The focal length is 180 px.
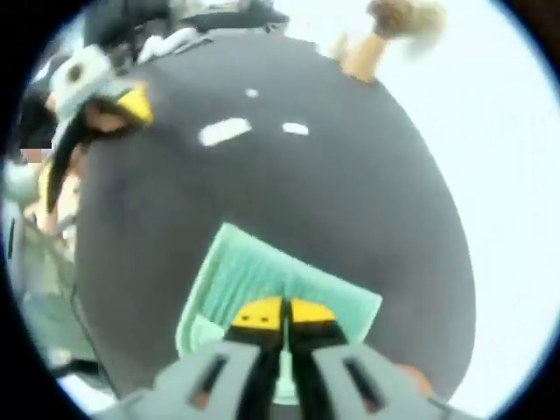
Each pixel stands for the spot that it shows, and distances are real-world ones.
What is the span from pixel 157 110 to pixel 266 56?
10.35 inches

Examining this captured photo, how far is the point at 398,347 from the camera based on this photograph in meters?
0.15

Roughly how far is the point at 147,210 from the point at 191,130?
10.6 centimetres

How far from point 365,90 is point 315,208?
0.35 metres

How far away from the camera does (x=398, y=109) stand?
13.86 inches

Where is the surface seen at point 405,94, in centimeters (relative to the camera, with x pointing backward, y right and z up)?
(-34.6, 32.3, 31.8)

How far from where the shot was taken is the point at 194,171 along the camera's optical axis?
0.549ft

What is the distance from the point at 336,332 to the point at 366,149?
0.815ft

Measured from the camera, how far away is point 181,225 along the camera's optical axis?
0.481 ft

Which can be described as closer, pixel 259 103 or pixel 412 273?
pixel 412 273

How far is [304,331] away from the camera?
0.237ft

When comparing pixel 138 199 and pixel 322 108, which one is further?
pixel 322 108

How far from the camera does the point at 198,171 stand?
0.551ft

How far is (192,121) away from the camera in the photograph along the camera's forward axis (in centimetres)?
18.8

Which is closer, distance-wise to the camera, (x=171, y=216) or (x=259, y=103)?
(x=171, y=216)

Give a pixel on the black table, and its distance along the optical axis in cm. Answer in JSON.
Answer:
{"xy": [350, 192], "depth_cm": 20.6}

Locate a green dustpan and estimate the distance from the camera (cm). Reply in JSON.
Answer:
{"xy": [262, 276], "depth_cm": 11.0}

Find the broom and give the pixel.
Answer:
(389,26)

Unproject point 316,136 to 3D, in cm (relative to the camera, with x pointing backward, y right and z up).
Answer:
(-22.5, 3.9, 9.8)

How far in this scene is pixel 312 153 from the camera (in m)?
0.21
